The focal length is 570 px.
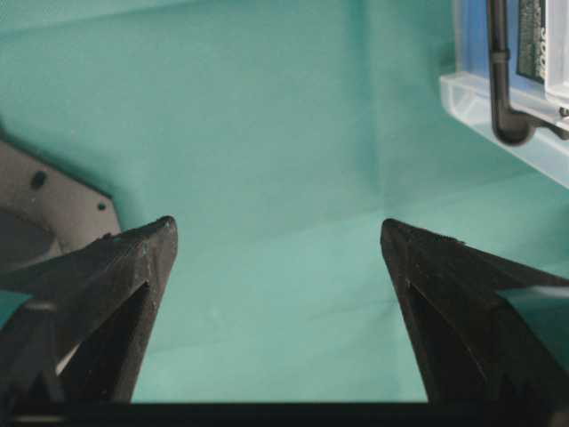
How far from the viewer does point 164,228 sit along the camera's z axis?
14.9 cm

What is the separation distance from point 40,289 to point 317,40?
29.7 centimetres

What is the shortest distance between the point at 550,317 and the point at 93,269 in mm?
85

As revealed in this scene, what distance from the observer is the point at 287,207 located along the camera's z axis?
408 millimetres

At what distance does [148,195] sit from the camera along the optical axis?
387mm

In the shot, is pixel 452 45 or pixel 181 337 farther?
pixel 181 337

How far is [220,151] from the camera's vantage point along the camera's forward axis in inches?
15.09

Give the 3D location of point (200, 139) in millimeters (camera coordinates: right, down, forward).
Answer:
(-50, -47, 378)

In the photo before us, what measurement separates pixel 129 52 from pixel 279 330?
0.24 m

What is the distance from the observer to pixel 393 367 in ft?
1.59

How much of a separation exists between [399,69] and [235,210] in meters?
0.15

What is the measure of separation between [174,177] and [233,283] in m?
0.10

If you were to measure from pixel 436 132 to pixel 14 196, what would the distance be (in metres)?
0.29

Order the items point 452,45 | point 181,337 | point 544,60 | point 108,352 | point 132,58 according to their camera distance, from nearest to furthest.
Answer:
point 108,352, point 544,60, point 132,58, point 452,45, point 181,337

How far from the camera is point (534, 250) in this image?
1.505 feet

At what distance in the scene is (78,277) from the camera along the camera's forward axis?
110 millimetres

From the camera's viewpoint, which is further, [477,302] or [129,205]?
[129,205]

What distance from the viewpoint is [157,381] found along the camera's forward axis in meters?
0.45

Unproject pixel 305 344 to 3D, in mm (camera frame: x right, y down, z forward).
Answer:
(24, 110, 461)

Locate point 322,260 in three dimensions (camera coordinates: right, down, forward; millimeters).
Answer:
(36, 39, 431)

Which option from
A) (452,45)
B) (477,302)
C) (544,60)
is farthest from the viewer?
(452,45)

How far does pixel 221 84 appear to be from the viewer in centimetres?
36.6

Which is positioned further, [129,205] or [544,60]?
[129,205]
